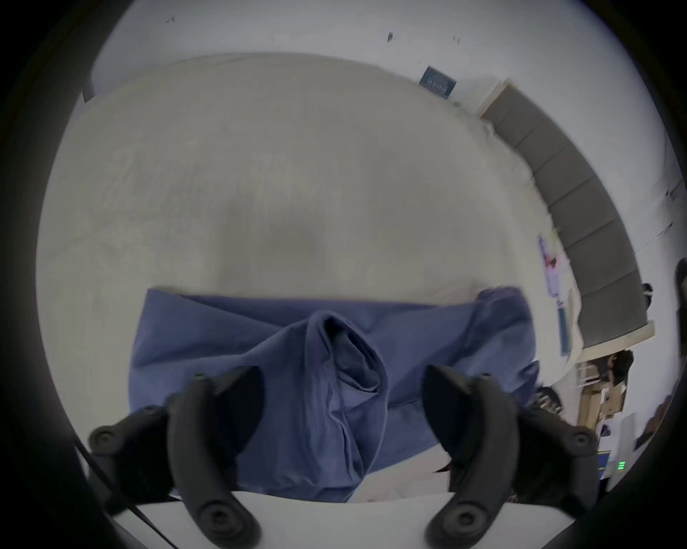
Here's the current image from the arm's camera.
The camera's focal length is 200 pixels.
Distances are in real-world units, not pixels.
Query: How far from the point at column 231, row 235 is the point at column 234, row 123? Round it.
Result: About 18 cm
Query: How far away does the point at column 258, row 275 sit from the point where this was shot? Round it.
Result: About 16 cm
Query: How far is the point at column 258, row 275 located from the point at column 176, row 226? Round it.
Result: About 10 cm
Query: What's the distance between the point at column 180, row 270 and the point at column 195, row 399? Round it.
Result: About 13 cm
